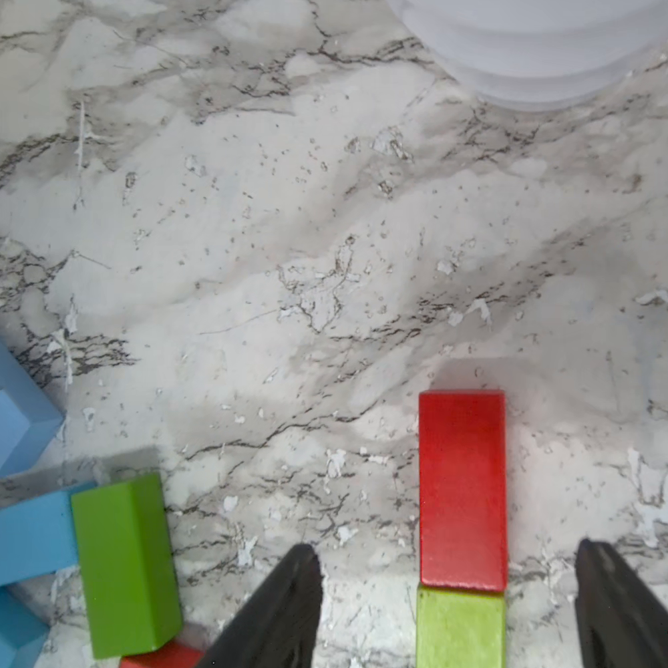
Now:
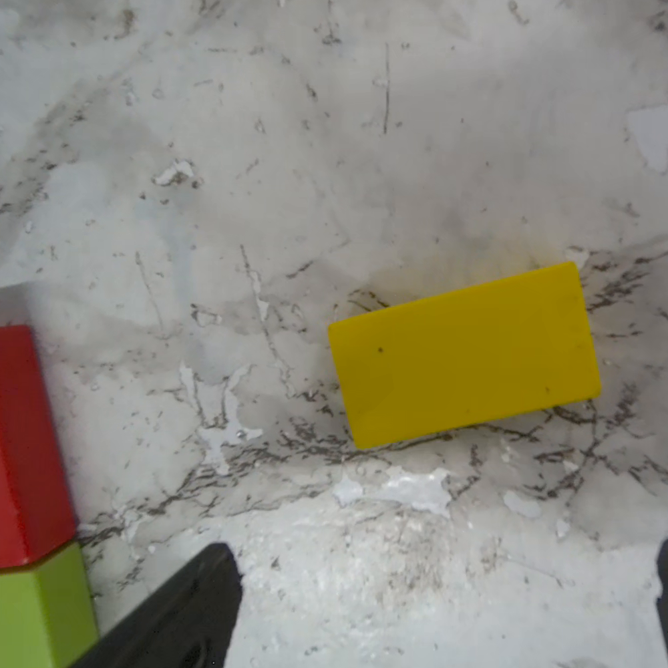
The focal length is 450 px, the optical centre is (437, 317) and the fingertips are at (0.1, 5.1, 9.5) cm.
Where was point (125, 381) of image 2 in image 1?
[576, 450]
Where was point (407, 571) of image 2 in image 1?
out of view
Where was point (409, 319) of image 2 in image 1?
out of view
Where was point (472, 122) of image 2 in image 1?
out of view
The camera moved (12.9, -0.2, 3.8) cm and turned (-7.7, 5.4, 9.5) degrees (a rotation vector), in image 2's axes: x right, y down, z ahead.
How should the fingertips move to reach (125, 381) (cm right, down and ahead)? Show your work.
Same point in image 1: (576, 450)
Lens distortion: small
Without the rotation = (576, 450) rotated by (7.7, -5.4, -9.5) degrees = (542, 364)
Shift in x = 542 − 125 = 417 px
Pixels from centre = 542 − 437 = 105 px
Depth = (focal length × move right − pixels from centre × move ahead) ÷ shift = (450 × 12.9 − 105 × 3.8) ÷ 417 = (5805 − 399) ÷ 417 = 5406 ÷ 417 = 13.0 cm
Right of the camera = (x − centre x) × depth ÷ focal length = (125 − 437) × 13.0 ÷ 450 = -9.0 cm
Down from the camera = (y − centre y) × depth ÷ focal length = (381 − 317) × 13.0 ÷ 450 = 1.8 cm
From the fingertips = (right, down, depth) − fingertips = (-9.0, 1.8, 13.0) − (0.1, 5.1, 9.5) = (-9.1, -3.3, 3.5) cm
Between the fingers? no
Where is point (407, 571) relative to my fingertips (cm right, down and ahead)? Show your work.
Same point in image 1: out of view, so can't triangulate
Depth ≈ 12.8 cm
Right of the camera ≈ -0.9 cm
Down from the camera ≈ 6.8 cm
From the fingertips = (right, down, depth) − fingertips = (-0.9, 6.8, 12.8) − (0.1, 5.1, 9.5) = (-1.0, 1.7, 3.3) cm
Between the fingers? no
